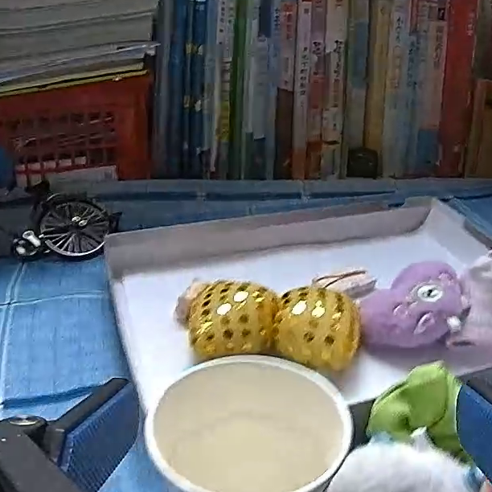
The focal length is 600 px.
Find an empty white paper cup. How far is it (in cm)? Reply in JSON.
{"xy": [254, 448], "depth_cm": 24.5}
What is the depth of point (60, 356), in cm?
36.4
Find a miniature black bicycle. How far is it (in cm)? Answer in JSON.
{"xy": [23, 241], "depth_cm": 47.6}
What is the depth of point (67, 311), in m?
0.404
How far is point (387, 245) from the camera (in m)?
0.531
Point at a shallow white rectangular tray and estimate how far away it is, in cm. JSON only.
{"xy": [242, 239], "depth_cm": 49.7}
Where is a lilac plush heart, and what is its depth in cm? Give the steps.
Pixel: (415, 303)
Endpoints: (361, 315), (464, 298)
Size in pixels = √((464 - 361)² + (315 - 298)²) = 104 px
Real size ≈ 6.9 cm
Distance from the camera = focal length · real size / size in pixels = 600 · 6.9 / 104 = 39.8 cm
